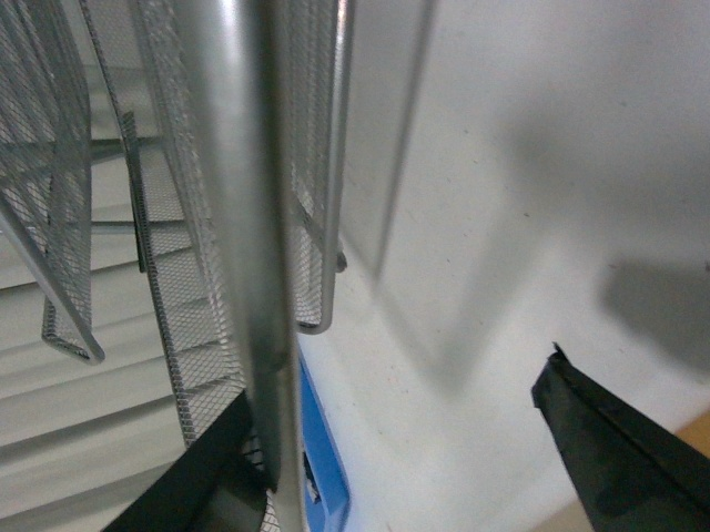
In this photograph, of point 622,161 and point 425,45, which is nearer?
point 622,161

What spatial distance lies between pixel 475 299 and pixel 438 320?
34mm

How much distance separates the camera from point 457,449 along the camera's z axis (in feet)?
0.690

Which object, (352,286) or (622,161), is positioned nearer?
(622,161)

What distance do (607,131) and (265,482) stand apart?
105 mm

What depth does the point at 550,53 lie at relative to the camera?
0.109m

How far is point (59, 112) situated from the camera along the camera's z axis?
287mm

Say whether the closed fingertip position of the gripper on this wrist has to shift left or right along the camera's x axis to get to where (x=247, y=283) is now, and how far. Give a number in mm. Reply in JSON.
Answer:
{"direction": "left", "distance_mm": 20}

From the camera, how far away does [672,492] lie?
64 millimetres

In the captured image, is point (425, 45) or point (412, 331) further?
point (412, 331)

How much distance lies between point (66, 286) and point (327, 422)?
30.5cm

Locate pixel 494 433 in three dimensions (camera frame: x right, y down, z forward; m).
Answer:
(0.056, 0.066, 0.178)

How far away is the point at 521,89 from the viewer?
12.1cm

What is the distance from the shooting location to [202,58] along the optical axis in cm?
3.7

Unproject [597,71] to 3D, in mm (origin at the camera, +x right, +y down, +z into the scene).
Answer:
(55, -46, 99)

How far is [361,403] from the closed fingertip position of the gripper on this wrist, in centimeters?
24.8

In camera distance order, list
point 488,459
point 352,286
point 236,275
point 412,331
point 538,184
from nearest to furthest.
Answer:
point 236,275 → point 538,184 → point 488,459 → point 412,331 → point 352,286

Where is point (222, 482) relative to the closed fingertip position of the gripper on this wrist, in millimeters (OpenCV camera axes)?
(-28, 10, -32)

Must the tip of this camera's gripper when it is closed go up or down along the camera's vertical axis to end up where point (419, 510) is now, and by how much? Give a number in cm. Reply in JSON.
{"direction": "down", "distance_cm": 13.1}

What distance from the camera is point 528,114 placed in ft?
0.394

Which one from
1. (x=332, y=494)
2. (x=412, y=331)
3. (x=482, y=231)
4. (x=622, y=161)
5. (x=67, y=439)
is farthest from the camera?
(x=67, y=439)

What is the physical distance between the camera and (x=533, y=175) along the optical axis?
0.407ft

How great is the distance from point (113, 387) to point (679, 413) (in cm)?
78.9

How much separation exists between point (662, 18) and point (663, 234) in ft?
0.141

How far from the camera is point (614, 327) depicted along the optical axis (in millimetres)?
113

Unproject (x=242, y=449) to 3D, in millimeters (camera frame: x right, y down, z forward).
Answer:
(-19, 30, 75)

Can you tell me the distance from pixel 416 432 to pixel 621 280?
0.571 feet
